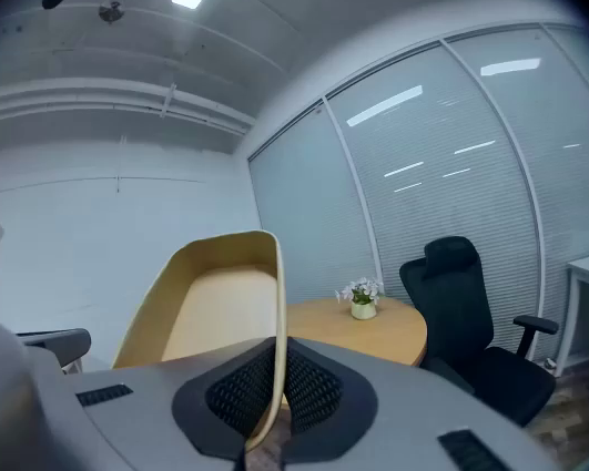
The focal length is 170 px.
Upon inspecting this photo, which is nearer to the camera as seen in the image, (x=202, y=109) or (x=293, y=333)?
(x=293, y=333)

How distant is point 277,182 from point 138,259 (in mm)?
1379

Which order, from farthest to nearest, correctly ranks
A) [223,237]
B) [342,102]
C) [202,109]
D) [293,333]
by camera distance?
1. [202,109]
2. [342,102]
3. [293,333]
4. [223,237]

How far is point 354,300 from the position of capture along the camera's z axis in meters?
0.752

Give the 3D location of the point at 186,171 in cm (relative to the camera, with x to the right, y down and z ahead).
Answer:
(-108.9, -68.0, 149.5)

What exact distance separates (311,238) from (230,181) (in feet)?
3.960

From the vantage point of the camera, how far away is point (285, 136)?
1503mm

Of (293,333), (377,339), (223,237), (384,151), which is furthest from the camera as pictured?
(384,151)

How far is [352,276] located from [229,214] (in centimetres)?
136.0

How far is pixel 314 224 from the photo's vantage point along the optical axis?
4.496 ft

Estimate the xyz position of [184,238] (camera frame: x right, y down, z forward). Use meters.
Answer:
(-0.970, 0.015, 1.319)

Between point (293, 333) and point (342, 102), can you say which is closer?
point (293, 333)

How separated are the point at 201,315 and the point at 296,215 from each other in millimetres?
1370

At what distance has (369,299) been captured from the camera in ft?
2.331

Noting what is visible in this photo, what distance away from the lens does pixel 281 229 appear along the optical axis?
5.193 feet

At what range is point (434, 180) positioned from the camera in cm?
83.8

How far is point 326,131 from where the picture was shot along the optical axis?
125.3cm

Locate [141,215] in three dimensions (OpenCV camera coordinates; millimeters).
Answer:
(-1257, -193, 1088)

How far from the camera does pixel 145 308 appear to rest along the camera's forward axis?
0.103 m

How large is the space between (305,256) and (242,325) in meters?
1.315

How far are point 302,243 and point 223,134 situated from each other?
1.826 meters

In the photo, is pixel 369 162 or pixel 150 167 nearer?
pixel 369 162

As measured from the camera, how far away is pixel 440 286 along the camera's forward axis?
0.633 m
